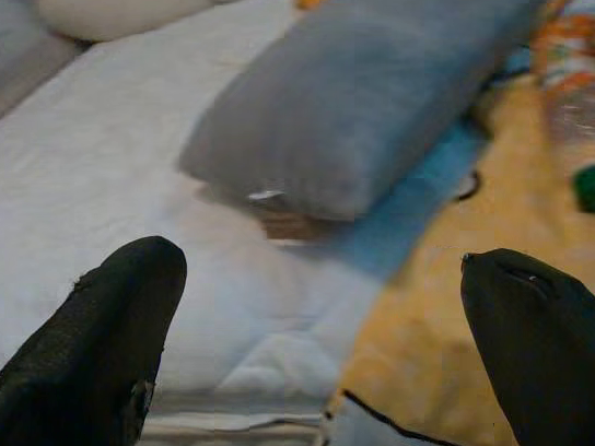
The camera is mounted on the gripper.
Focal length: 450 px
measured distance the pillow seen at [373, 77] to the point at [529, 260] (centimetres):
28.4
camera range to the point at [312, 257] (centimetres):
40.0
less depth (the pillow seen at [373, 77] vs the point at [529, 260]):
point at [529, 260]
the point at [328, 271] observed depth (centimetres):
38.7
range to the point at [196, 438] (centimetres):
42.8
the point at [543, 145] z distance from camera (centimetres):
36.1
